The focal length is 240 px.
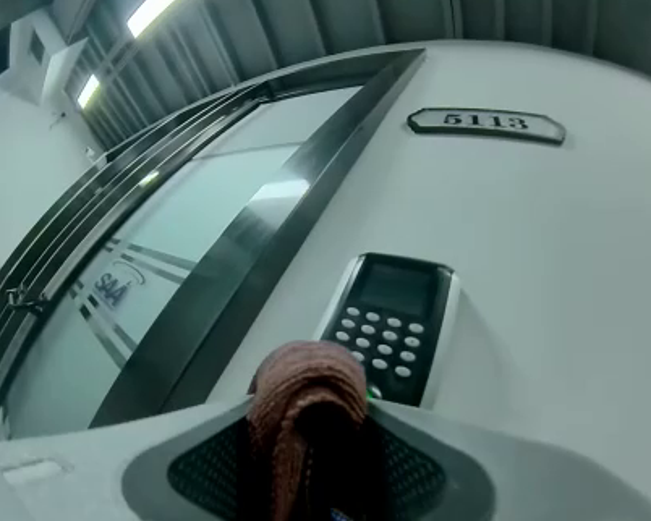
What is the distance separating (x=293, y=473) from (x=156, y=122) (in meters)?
4.054

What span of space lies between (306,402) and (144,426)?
0.054 m

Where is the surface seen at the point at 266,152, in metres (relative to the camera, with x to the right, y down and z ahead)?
(-0.158, -0.296, 0.631)

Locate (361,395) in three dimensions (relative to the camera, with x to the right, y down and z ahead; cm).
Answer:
(1.4, 5.1, 8.5)

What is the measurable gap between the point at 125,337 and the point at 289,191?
36.1 centimetres

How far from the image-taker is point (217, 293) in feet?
0.659

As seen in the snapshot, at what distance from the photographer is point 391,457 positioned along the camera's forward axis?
7.0 cm

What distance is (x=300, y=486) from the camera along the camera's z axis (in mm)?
72

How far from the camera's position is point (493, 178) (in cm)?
25.8

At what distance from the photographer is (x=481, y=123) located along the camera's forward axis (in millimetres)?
343

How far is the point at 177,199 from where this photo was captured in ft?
2.026

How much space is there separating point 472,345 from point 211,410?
6.54 inches

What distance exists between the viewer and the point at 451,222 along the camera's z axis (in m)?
0.233

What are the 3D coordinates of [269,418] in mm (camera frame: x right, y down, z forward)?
(-19, 54, 72)

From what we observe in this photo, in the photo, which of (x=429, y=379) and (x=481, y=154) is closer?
(x=429, y=379)

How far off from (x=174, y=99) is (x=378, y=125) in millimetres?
3193

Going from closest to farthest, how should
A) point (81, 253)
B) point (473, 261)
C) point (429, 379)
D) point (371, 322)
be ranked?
point (429, 379) < point (371, 322) < point (473, 261) < point (81, 253)

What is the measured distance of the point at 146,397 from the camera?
0.149m

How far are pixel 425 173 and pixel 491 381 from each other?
248mm

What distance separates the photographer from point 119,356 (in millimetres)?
301

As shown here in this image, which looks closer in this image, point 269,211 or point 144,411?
point 144,411

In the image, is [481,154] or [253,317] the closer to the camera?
[253,317]

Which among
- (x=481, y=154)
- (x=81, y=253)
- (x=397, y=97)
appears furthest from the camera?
(x=81, y=253)
